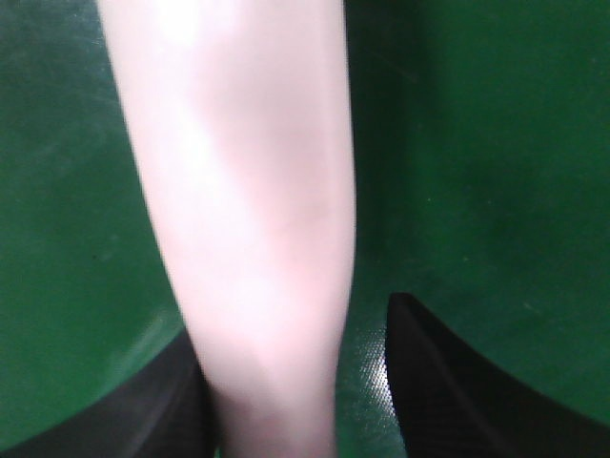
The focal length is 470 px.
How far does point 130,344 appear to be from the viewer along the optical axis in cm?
17.0

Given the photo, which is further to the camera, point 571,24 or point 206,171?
point 571,24

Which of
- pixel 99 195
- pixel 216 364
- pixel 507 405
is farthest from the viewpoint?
pixel 99 195

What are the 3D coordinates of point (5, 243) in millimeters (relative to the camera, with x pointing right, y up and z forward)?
(-101, -10, 160)

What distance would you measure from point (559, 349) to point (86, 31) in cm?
17.6

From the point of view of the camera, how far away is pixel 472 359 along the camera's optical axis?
0.284ft

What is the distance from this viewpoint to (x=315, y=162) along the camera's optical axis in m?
0.08

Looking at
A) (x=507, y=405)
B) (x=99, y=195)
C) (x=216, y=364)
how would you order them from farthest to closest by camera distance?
(x=99, y=195)
(x=216, y=364)
(x=507, y=405)

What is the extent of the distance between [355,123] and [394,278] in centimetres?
5.2

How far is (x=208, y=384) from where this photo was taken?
96 millimetres

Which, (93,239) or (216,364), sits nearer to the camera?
(216,364)

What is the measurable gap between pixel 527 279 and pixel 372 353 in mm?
56

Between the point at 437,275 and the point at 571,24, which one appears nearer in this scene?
the point at 571,24

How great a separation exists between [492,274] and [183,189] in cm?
10.9

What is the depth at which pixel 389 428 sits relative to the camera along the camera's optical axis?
0.570ft

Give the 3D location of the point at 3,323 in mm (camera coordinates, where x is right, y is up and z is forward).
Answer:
(-110, -40, 173)

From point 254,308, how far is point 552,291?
109 mm

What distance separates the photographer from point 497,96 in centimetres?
13.5

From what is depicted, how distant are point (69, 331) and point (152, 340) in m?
0.03

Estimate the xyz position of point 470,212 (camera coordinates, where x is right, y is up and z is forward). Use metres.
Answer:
(0.050, 0.000, 0.145)

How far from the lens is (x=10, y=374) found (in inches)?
7.12

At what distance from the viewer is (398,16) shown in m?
0.13

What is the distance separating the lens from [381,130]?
0.14 metres
